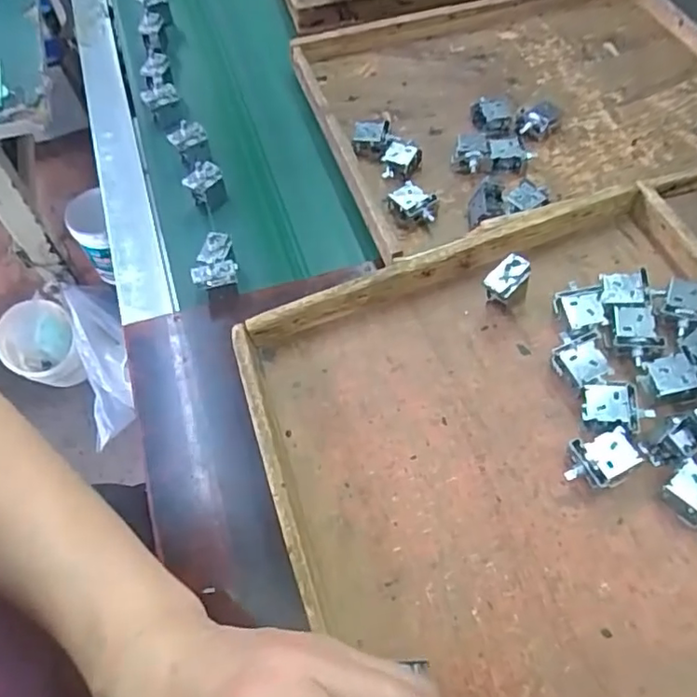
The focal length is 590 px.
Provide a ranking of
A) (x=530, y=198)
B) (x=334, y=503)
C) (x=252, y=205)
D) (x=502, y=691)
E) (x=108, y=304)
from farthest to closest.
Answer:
(x=108, y=304)
(x=252, y=205)
(x=530, y=198)
(x=334, y=503)
(x=502, y=691)

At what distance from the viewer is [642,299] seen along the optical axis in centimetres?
46.7

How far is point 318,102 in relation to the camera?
0.703 meters

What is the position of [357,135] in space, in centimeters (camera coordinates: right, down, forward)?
(1.1, -22.7, 65.4)

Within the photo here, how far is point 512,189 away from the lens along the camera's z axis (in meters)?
0.600

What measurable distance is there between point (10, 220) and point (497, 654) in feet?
2.607

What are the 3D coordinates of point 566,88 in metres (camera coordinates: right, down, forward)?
(0.254, -0.301, 0.693)

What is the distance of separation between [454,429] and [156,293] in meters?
0.339

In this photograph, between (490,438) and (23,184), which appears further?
(23,184)

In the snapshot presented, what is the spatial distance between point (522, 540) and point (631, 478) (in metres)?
0.093

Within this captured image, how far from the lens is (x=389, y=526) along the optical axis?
0.433 metres

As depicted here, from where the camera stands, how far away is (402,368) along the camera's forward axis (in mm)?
505

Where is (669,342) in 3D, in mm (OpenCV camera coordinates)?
(250, -4, 445)

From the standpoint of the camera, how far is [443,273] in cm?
53.4

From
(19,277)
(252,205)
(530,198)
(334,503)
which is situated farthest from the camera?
(19,277)

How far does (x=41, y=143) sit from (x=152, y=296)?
91.9cm

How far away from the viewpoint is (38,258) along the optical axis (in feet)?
2.881

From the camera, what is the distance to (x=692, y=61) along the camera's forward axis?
685mm

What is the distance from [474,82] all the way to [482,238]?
0.947 feet

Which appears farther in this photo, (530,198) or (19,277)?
(19,277)

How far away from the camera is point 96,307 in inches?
38.01

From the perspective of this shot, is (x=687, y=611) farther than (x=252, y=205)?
No

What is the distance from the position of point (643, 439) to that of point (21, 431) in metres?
0.397
